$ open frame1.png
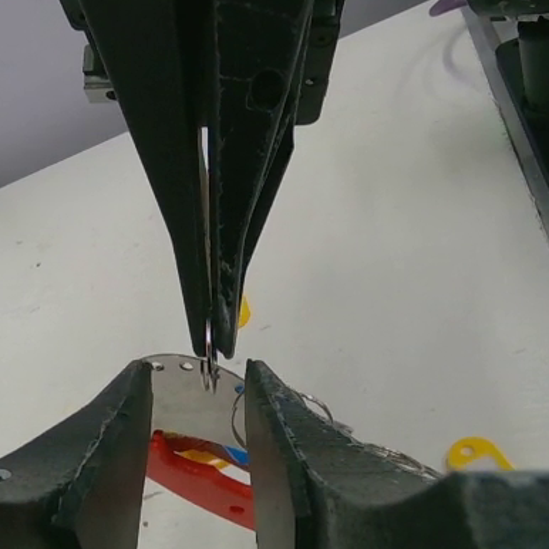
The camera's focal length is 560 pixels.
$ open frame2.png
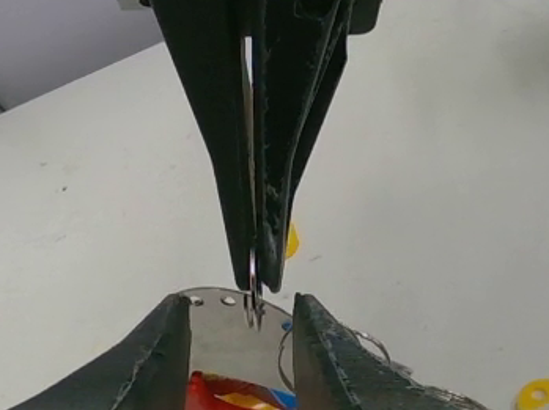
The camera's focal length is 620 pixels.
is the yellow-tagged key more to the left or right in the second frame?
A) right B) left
A) right

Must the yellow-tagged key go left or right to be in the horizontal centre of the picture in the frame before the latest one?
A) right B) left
B) left

